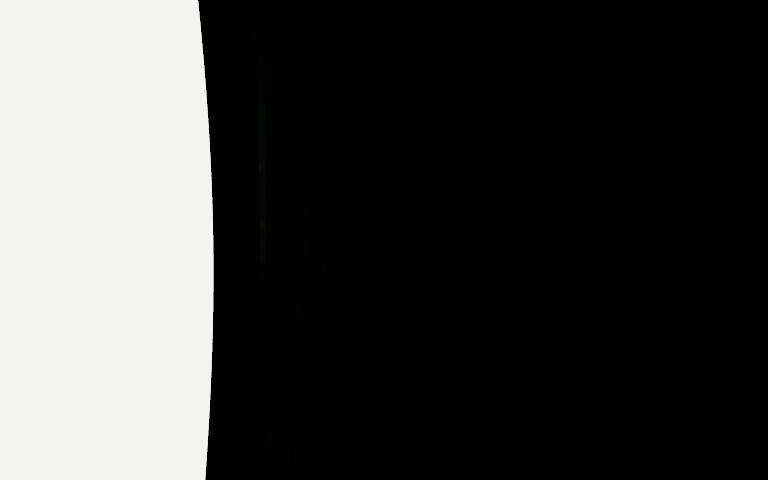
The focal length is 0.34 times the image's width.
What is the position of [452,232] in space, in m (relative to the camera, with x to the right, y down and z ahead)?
(0.045, -0.005, 0.186)

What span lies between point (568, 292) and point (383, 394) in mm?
239

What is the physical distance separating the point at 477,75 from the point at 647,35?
0.272ft

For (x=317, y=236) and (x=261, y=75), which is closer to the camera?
(x=317, y=236)

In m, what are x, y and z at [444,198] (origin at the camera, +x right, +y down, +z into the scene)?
(0.042, -0.029, 0.193)

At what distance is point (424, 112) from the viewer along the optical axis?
0.215 m

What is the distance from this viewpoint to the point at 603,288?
10.5 centimetres

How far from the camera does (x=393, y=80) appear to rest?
26.3 cm

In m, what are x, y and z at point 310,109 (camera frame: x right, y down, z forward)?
(-0.177, -0.314, 0.673)

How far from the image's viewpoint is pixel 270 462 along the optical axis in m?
1.285

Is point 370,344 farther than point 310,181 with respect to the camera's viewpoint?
No

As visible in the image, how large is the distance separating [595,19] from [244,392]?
0.531 ft

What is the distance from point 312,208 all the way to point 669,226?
0.637 metres

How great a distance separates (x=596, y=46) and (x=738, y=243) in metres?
0.082

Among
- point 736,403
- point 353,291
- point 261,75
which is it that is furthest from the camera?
point 261,75

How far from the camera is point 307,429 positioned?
0.782 metres

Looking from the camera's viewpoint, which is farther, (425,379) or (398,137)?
(398,137)

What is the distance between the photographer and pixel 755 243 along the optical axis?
0.073 metres

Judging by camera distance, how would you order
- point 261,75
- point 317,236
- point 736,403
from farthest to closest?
point 261,75 > point 317,236 > point 736,403

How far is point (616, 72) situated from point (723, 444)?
119 millimetres

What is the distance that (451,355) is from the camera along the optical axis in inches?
7.43

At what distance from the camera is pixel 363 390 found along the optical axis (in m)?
0.351

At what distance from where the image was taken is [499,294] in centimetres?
15.0
